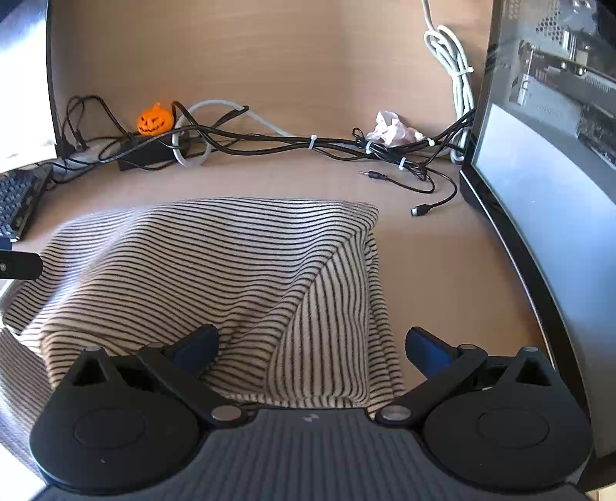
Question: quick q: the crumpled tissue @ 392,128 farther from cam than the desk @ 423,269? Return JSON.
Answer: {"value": true}

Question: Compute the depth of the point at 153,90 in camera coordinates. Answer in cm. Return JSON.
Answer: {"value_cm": 33.4}

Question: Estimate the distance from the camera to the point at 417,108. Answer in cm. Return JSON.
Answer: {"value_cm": 32.9}

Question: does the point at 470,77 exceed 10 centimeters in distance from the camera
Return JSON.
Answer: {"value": true}

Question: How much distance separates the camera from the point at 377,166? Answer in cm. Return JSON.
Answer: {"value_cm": 33.9}

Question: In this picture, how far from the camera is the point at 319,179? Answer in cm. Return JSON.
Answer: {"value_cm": 31.4}

